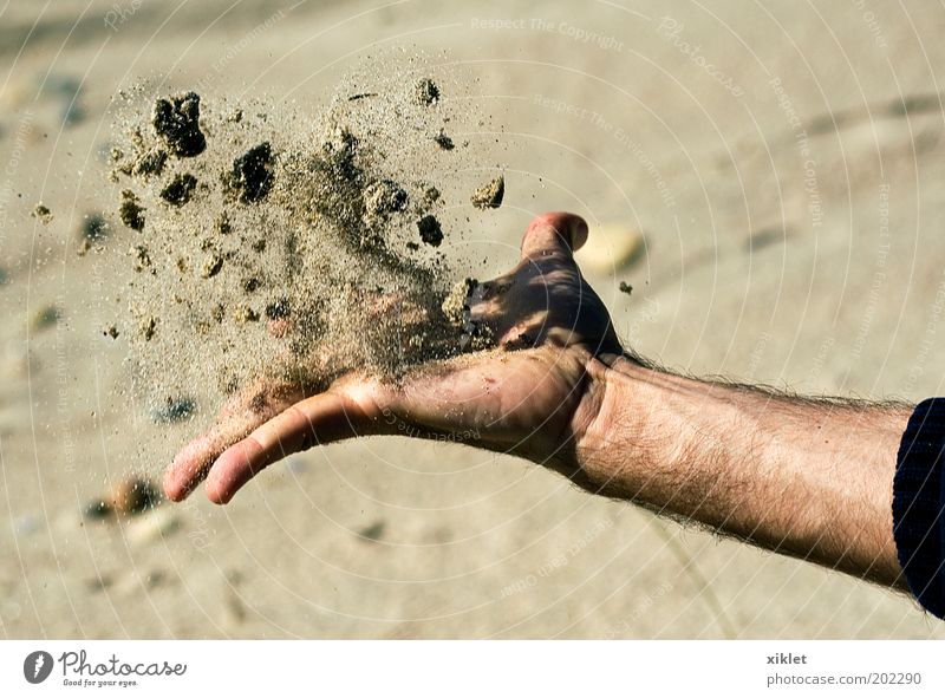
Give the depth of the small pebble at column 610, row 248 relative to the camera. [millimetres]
880 mm or so.
